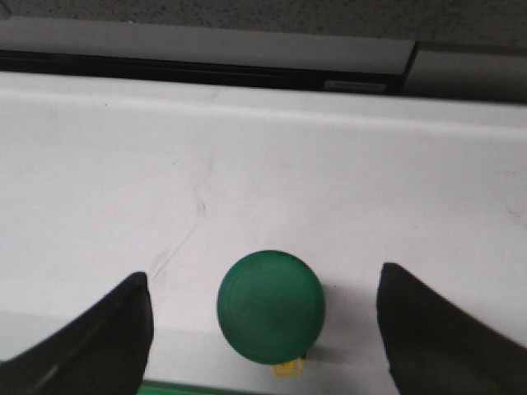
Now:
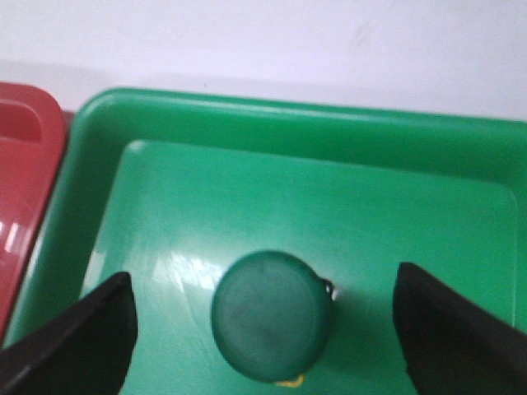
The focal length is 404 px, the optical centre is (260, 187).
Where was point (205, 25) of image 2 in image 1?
out of view
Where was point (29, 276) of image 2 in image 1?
out of view
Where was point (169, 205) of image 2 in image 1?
out of view
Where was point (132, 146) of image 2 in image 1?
out of view
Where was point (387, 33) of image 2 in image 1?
[179, 248]
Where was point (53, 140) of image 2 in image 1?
out of view
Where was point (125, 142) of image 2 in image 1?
out of view
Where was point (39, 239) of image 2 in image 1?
out of view
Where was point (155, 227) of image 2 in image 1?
out of view
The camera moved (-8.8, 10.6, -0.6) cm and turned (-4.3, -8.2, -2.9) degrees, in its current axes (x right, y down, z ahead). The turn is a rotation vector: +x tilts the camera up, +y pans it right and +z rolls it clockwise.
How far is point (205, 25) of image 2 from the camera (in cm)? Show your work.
Match in image 1: out of view, so can't triangulate
Estimated depth ≈ 26.5 cm
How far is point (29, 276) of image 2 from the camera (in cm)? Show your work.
Match in image 1: out of view, so can't triangulate
Estimated depth ≈ 19.7 cm
